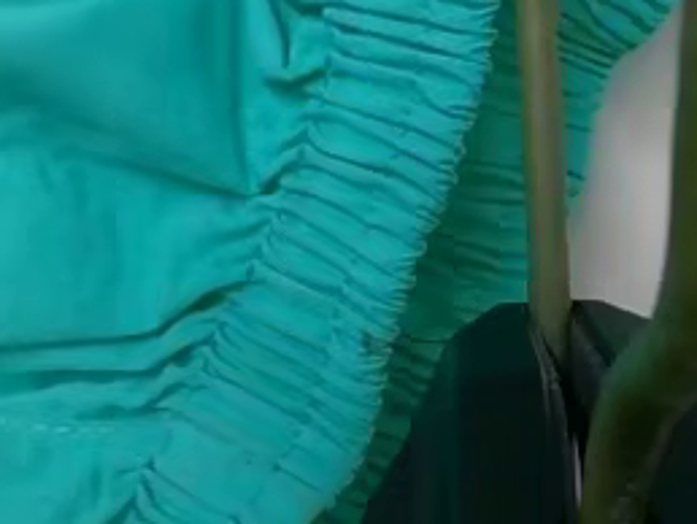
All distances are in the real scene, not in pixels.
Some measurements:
pixel (33, 95) / pixel (536, 179) distance: 0.050 m.
camera depth of pixel (71, 460): 0.101 m.
depth of pixel (536, 179): 0.086 m.
